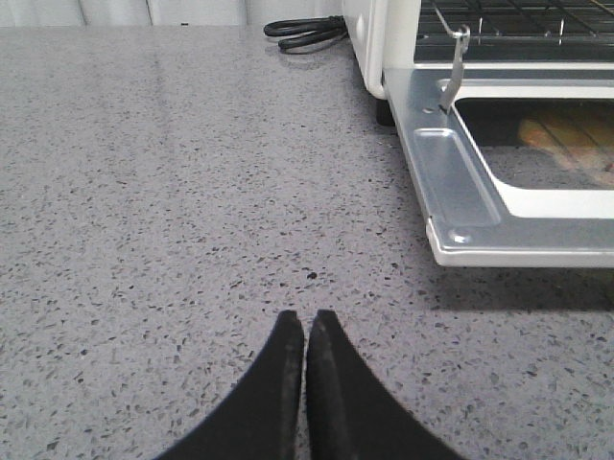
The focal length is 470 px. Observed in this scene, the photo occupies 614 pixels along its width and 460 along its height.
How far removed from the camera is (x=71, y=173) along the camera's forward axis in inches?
10.54

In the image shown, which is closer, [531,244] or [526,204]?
[531,244]

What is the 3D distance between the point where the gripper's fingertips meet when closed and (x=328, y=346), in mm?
25

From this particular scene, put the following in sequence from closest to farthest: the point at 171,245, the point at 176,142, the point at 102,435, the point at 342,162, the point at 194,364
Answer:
1. the point at 102,435
2. the point at 194,364
3. the point at 171,245
4. the point at 342,162
5. the point at 176,142

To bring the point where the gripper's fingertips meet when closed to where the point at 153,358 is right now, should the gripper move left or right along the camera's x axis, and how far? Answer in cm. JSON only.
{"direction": "left", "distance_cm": 5.3}

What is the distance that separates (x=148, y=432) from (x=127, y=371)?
0.03 meters

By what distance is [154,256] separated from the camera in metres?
0.21

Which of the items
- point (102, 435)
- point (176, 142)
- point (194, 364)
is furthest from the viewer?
point (176, 142)

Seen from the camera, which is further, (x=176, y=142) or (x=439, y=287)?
(x=176, y=142)

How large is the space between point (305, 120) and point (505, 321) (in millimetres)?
196

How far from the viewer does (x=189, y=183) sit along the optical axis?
258mm

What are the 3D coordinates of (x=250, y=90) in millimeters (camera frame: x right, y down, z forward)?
(-45, -94, 371)

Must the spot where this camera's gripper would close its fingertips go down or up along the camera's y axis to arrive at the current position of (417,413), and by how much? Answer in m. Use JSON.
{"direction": "down", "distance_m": 0.029}

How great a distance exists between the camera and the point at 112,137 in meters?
0.31

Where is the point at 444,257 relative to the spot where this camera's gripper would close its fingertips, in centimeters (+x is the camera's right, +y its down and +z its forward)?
(4.5, -1.8, 3.8)

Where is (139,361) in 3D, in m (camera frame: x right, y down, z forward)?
(-0.058, 0.052, 0.163)

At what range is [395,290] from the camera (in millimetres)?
189

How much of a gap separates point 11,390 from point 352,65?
1.147 feet

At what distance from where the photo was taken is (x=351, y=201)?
0.24 metres

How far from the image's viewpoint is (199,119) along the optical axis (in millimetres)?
328

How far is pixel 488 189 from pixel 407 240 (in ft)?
0.15

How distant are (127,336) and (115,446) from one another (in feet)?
0.14

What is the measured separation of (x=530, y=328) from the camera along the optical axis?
0.17 m

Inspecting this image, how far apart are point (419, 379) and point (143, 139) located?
22.7 centimetres

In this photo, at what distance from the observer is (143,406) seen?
0.15 metres

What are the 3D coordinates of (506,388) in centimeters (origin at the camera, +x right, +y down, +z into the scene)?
(6.3, 5.7, 15.3)

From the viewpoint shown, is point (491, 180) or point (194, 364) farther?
point (491, 180)
